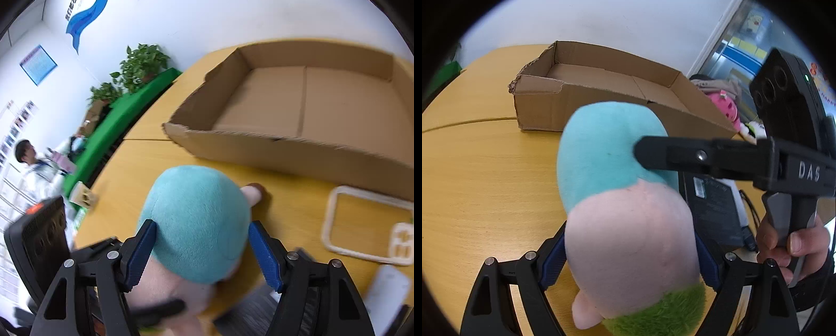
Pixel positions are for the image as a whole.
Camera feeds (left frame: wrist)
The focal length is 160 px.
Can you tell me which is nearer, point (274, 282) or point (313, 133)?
point (274, 282)

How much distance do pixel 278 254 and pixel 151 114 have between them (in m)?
0.589

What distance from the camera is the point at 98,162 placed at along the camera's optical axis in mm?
822

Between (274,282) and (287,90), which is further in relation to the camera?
(287,90)

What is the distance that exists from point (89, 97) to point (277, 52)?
2.285 meters

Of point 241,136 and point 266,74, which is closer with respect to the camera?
point 241,136

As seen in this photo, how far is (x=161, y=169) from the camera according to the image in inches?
12.80

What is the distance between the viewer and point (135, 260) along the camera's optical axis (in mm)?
70

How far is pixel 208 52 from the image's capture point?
2.807 ft

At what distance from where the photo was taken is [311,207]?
0.500ft

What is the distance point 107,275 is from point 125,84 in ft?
4.427

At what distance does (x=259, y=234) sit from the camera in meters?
0.094

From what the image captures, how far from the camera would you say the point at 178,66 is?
1.058 metres

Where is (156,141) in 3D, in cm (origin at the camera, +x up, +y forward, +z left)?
(7.1, 40.9, 13.1)

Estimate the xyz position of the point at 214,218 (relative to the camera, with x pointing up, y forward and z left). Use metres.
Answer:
(-0.034, 0.108, -0.006)

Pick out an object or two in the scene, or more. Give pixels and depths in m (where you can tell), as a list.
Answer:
- person [31, 160]
- box [285, 152]: 0.152 m

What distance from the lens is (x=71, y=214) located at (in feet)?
3.557

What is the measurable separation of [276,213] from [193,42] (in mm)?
1089
